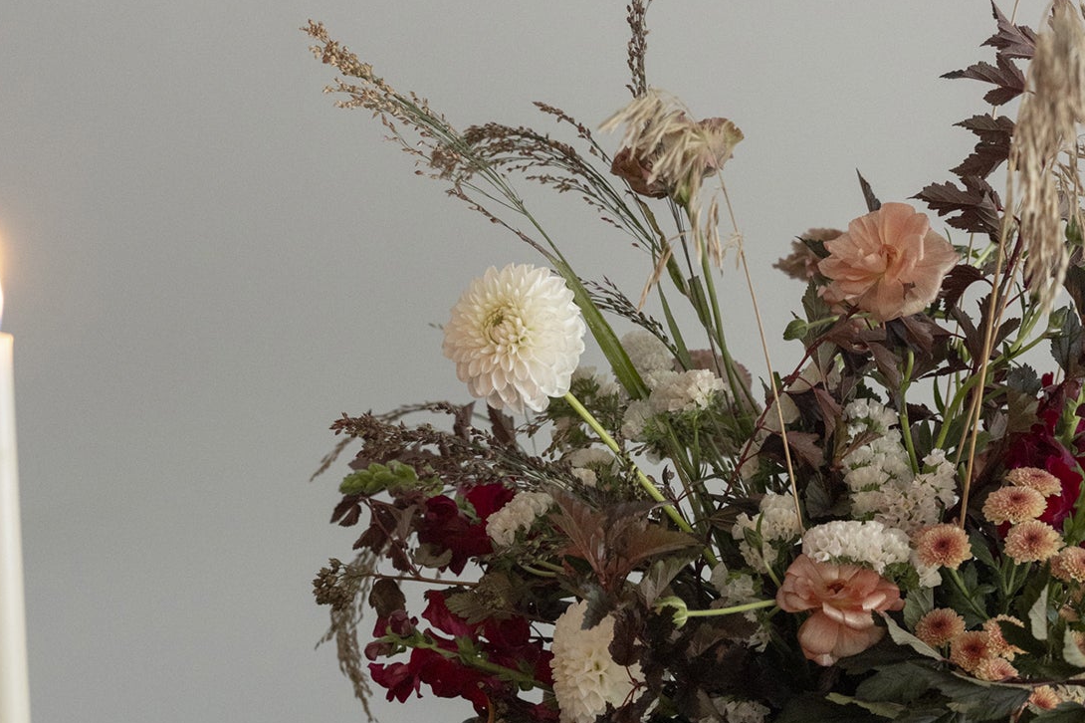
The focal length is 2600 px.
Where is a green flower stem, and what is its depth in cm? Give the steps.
Position in the image: (632, 462)
Opposite edges: (566, 393), (690, 530)
Size in pixels = sqrt((690 - 566)^2 + (530 - 393)^2) = 185 px
Actual size ≈ 8.8 cm
Depth = focal length * actual size / size in pixels = 2600 * 8.8 / 185 = 123.7 cm
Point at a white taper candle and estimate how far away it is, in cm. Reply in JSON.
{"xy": [1, 633], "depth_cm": 87.2}
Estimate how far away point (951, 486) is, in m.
1.193
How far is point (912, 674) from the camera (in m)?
1.158
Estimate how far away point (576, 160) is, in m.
1.266
